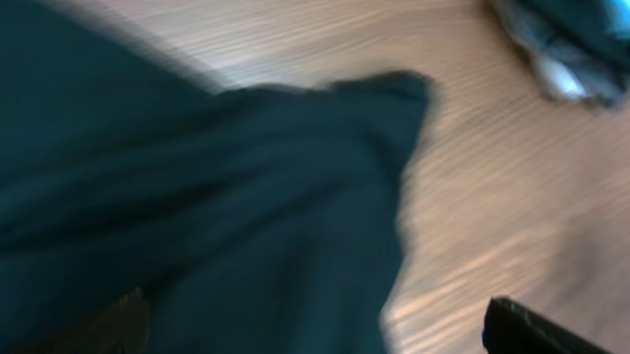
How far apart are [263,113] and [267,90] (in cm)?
1.8

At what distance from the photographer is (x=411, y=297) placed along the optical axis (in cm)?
27.8

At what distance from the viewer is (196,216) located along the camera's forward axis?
0.757 ft

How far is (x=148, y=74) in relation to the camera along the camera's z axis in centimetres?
22.8

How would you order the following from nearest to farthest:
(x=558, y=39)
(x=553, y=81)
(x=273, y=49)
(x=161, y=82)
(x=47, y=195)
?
(x=47, y=195) → (x=161, y=82) → (x=273, y=49) → (x=558, y=39) → (x=553, y=81)

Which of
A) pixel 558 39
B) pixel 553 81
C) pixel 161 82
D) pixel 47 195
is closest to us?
pixel 47 195

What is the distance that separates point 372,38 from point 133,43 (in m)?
0.17

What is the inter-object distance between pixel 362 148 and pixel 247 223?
0.10 metres

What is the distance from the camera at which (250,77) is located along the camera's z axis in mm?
250

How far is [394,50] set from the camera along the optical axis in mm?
289

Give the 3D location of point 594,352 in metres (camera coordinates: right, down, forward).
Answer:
(0.051, 0.032, 0.063)

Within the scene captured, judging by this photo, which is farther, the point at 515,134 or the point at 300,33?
the point at 515,134

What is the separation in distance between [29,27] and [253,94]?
0.440 ft

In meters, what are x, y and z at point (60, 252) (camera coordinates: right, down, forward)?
(-0.149, 0.044, 0.205)

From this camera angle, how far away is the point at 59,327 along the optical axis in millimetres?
202

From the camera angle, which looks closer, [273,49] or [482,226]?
[273,49]

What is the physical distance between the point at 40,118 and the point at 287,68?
156 millimetres

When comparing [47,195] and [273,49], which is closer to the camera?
[47,195]

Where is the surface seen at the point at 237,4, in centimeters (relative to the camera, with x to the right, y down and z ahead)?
(-5.5, -12.1, 25.1)

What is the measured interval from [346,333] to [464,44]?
0.864 ft

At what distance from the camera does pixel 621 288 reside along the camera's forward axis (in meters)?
0.36

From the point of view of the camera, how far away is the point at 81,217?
21.0 centimetres

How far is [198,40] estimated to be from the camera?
240 mm
